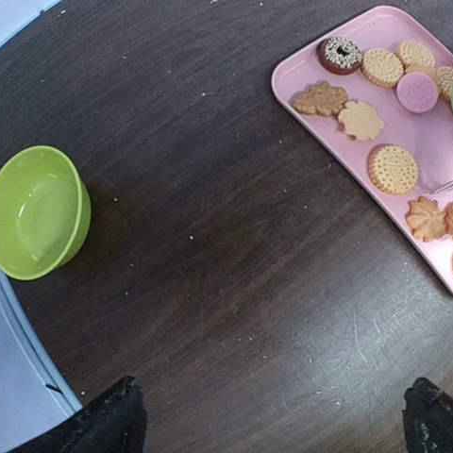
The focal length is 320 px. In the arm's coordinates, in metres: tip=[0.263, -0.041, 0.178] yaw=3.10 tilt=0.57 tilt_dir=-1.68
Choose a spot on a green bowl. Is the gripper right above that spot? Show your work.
Green bowl: pixel (38, 208)
Going straight down, the gripper lands at: (265, 328)
Gap right in the image ≈ -0.218 m
Gap up in the image ≈ 0.100 m
Image right, in the arm's axes = (cos(yaw), sin(yaw)) = (cos(3.10), sin(3.10)) = (-0.999, 0.042)
Image up, in the arm's axes = (-sin(yaw), cos(yaw)) = (-0.042, -0.999)
Move = gap right × image right + gap up × image up = -0.218 × (-0.999, 0.042) + 0.100 × (-0.042, -0.999) = (0.214, -0.109) m
New position = tip + move = (0.263, -0.041) + (0.214, -0.109) = (0.477, -0.150) m
Length of the move = √(0.214² + (-0.109)²) = 0.240 m
Lined up (within 0.02 m)? 0.240 ≥ 0.02, so no
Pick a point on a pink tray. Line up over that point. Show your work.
Pink tray: pixel (429, 134)
Going straight down, the gripper lands at: (265, 328)
Gap right in the image ≈ 0.169 m
Gap up in the image ≈ 0.187 m
Image right, in the arm's axes = (cos(yaw), sin(yaw)) = (cos(3.10), sin(3.10)) = (-0.999, 0.042)
Image up, in the arm's axes = (-sin(yaw), cos(yaw)) = (-0.042, -0.999)
Move = gap right × image right + gap up × image up = 0.169 × (-0.999, 0.042) + 0.187 × (-0.042, -0.999) = (-0.177, -0.180) m
New position = tip + move = (0.263, -0.041) + (-0.177, -0.180) = (0.086, -0.221) m
Length of the move = √((-0.177)² + (-0.180)²) = 0.252 m
Lined up before the move (within 0.02 m)? 0.252 ≥ 0.02, so no
